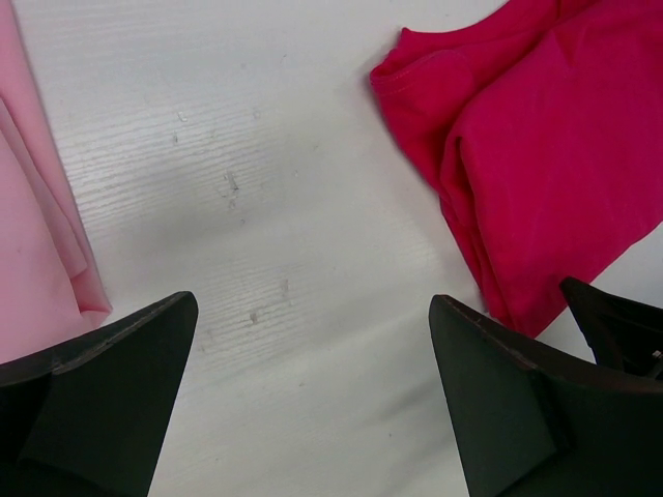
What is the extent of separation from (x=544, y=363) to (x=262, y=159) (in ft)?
0.692

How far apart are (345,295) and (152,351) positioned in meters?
0.186

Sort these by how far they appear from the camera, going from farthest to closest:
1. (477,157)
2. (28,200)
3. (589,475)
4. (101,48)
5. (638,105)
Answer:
(638,105), (477,157), (101,48), (28,200), (589,475)

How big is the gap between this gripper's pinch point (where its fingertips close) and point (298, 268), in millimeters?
127

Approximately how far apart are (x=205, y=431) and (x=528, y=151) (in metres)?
0.299

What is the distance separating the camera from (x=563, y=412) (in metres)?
0.067

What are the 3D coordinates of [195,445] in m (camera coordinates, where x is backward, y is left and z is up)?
(-0.270, 0.088, -0.128)

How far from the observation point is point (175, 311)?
135 millimetres

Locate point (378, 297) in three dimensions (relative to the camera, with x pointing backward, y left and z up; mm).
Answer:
(-301, -39, -32)

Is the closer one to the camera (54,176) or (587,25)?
(54,176)

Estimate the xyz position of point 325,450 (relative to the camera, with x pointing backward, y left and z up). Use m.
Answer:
(-0.306, 0.001, -0.149)

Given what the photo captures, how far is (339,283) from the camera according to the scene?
0.288m

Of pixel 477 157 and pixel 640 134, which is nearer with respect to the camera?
pixel 477 157

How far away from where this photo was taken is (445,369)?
0.131 meters

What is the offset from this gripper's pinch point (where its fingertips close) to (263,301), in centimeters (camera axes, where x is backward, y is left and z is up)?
(-12.1, 3.7, -1.4)

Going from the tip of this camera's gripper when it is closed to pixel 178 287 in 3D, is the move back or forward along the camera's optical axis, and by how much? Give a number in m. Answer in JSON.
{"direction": "forward", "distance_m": 0.101}

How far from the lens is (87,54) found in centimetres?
21.5

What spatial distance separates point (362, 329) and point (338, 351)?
24 millimetres

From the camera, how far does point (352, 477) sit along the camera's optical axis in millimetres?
318

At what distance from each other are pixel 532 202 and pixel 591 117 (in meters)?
0.089

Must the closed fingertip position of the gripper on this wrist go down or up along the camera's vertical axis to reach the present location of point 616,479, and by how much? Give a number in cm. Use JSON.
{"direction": "down", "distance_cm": 1.7}

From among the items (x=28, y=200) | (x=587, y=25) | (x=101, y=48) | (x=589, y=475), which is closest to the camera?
(x=589, y=475)

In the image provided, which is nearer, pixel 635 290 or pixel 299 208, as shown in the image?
pixel 299 208

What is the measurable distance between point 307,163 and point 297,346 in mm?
126

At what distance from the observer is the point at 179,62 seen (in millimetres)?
231

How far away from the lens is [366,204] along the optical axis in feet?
0.938

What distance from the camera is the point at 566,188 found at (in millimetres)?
312
